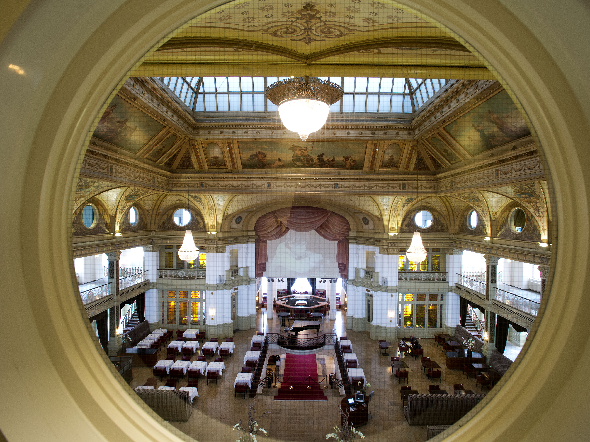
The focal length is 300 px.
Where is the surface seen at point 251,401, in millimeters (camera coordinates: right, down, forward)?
(-903, 3753, 6297)

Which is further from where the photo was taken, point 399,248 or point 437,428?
point 399,248

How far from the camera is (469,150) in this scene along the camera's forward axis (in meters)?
5.79

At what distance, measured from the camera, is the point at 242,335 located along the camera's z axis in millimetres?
10258

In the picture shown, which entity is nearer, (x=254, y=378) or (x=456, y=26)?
(x=456, y=26)

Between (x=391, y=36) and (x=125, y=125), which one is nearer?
(x=391, y=36)

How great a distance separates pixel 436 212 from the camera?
9.85 m

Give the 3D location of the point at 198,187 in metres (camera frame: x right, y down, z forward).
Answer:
(-2.58, -0.89, 8.15)

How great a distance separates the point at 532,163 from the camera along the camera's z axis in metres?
4.59

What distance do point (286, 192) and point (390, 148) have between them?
2.76m

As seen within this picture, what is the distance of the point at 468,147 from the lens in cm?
575

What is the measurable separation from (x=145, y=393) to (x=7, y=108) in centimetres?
164

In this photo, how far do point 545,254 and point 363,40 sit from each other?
5.90m

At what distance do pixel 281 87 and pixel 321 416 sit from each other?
221 inches

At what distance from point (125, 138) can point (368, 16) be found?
487 cm

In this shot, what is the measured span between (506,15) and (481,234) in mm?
8860

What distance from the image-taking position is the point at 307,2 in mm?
1930

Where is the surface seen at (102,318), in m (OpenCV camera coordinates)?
(-5.08, 2.56, 8.04)

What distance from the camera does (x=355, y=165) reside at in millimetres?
7570

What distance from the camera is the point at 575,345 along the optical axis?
898 mm

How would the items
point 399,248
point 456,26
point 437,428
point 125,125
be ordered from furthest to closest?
point 399,248 > point 125,125 > point 437,428 > point 456,26

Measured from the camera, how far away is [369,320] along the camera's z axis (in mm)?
10436

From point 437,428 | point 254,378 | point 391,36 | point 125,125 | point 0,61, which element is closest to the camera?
point 0,61
